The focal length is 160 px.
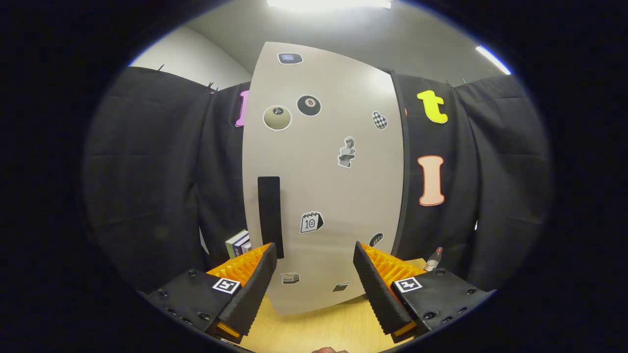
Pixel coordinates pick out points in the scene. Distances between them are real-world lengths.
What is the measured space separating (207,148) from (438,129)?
51.44 inches

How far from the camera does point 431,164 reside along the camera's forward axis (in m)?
0.692

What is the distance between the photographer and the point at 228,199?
0.750 m

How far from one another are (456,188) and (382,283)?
3.040ft

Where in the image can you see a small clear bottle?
[433,259]

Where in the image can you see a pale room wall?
[186, 61]

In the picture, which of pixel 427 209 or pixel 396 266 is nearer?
pixel 396 266

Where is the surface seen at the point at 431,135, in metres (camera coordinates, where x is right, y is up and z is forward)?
(0.618, 0.295, 0.678)

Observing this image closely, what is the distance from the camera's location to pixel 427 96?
656 mm

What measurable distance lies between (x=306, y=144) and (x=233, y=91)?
0.960 meters

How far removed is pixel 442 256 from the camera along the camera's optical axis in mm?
666

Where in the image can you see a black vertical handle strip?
(269, 215)

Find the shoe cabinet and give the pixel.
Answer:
(333, 186)

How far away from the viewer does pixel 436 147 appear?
67.6 cm

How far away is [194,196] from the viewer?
28.87 inches

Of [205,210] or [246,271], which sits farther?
[205,210]

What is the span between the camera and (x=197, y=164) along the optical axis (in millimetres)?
750

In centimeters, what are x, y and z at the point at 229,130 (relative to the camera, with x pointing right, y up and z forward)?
(-48.8, 33.5, 75.2)

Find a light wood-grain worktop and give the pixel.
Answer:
[314,328]

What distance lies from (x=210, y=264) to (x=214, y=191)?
584 mm

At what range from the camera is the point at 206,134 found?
2.436ft

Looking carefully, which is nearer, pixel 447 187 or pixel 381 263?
pixel 381 263
